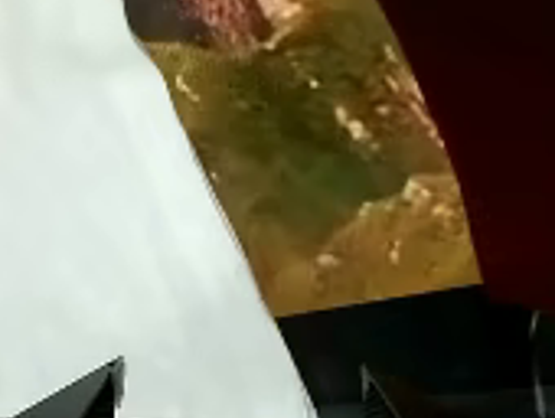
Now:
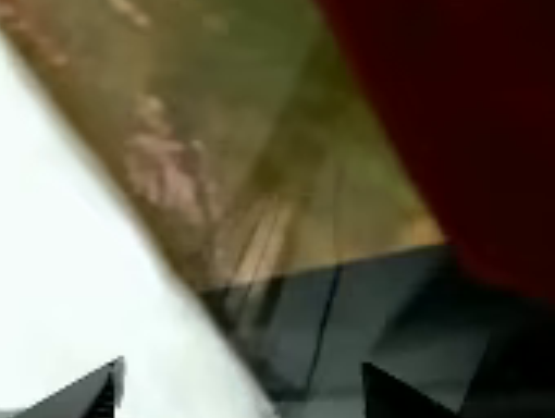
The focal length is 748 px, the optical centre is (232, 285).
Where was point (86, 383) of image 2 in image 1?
on the gripper
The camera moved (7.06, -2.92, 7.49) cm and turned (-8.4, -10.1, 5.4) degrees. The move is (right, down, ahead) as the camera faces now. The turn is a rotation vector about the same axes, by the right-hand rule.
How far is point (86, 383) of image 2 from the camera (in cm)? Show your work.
Same point in image 1: it moves with the camera, so can't triangulate
Estimated depth ≈ 17.9 cm
